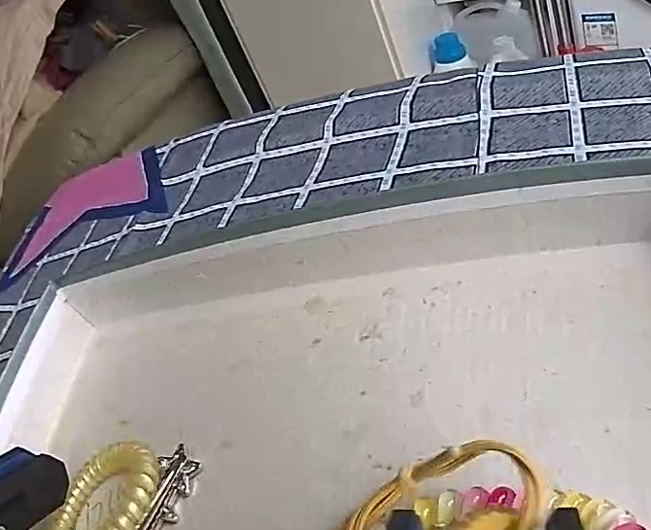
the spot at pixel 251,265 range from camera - 235 millimetres
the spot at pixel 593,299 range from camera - 176 millimetres
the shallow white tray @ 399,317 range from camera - 203 millimetres
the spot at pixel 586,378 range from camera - 158 millimetres
